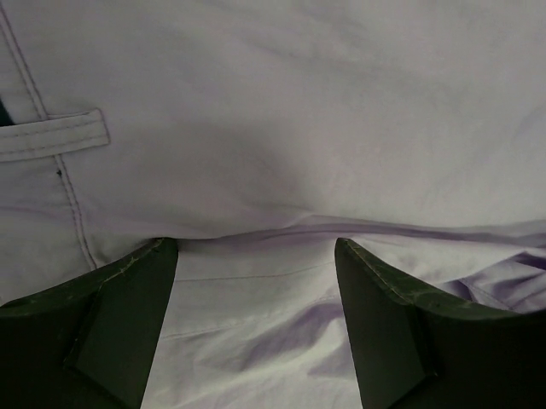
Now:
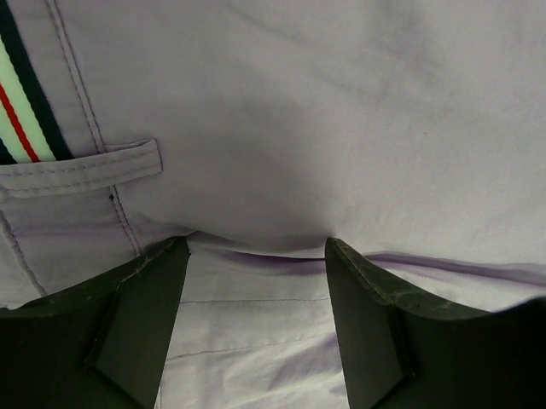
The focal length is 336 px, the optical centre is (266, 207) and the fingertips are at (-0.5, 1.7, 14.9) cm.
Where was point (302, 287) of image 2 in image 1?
[265, 263]
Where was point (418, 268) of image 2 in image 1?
[377, 233]
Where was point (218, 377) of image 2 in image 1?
[188, 360]
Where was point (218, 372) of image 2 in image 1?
[188, 356]
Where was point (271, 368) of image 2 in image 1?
[243, 349]
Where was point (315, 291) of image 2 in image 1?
[278, 267]
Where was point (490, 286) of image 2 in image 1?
[448, 248]
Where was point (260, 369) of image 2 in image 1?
[231, 351]
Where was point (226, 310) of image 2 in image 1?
[190, 290]
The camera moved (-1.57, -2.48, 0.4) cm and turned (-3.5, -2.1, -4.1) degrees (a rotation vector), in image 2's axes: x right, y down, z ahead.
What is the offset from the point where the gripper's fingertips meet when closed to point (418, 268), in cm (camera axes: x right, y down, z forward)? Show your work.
In image 1: (377, 233)
Lens distortion: small
With the camera's turn undone = (377, 233) rotated by (3.5, 2.1, 4.1) degrees = (389, 221)
Parallax in y = 221 - 268 = -47 px
Pixels from centre = 221 - 207 = 14 px
Depth = (focal length * move down - pixels from centre * move ahead) / parallax = (336 * (-2.48) - 14 * 0.4) / (-47) = (-833.28 - 5.6) / (-47) = -838.88 / (-47) = 17.8 cm
Right of the camera = (x - centre x) * depth / focal length = (418 - 266) * 17.8 / 336 = 8.1 cm
Down from the camera = (y - centre y) * depth / focal length = (268 - 207) * 17.8 / 336 = 3.2 cm
Offset = (right, down, depth) - fingertips = (8.1, 3.2, 17.8) - (-0.5, 1.7, 14.9) = (8.6, 1.5, 2.9) cm
Would the fingertips close on that exact spot? no
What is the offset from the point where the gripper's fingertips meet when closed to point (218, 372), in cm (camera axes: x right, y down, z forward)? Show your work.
In image 1: (188, 356)
Lens distortion: small
With the camera's turn undone = (188, 356) rotated by (3.5, 2.1, 4.1) degrees = (193, 326)
Parallax in y = 326 - 372 = -46 px
Pixels from centre = 326 - 207 = 119 px
Depth = (focal length * move down - pixels from centre * move ahead) / parallax = (336 * (-2.48) - 119 * 0.4) / (-46) = (-833.28 - 47.6) / (-46) = -880.88 / (-46) = 19.1 cm
Right of the camera = (x - centre x) * depth / focal length = (218 - 266) * 19.1 / 336 = -2.7 cm
Down from the camera = (y - centre y) * depth / focal length = (372 - 207) * 19.1 / 336 = 9.4 cm
Offset = (right, down, depth) - fingertips = (-2.7, 9.4, 19.1) - (-0.5, 1.7, 14.9) = (-2.2, 7.7, 4.2) cm
Would the fingertips close on that exact spot? no
